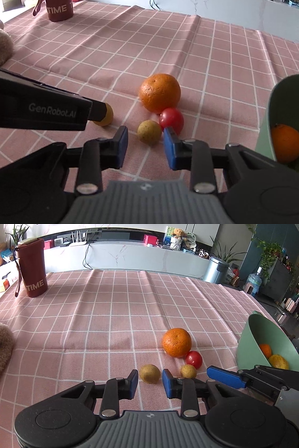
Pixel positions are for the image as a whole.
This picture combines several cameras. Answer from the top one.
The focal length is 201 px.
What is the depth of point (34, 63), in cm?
30.4
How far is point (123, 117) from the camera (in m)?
0.224
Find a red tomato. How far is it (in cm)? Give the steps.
Location: (171, 120)
Opposite edges: (159, 115), (183, 124)
Apparent span = √((183 - 159)² + (124 - 115)²) = 26 px
Real span ≈ 2.6 cm
Depth = focal length · real span / apparent span = 201 · 2.6 / 26 = 20.1 cm
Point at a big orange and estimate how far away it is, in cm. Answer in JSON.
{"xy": [159, 93], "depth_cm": 20.9}
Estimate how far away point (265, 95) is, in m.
0.254
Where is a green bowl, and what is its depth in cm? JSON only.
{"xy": [291, 95], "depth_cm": 16.4}
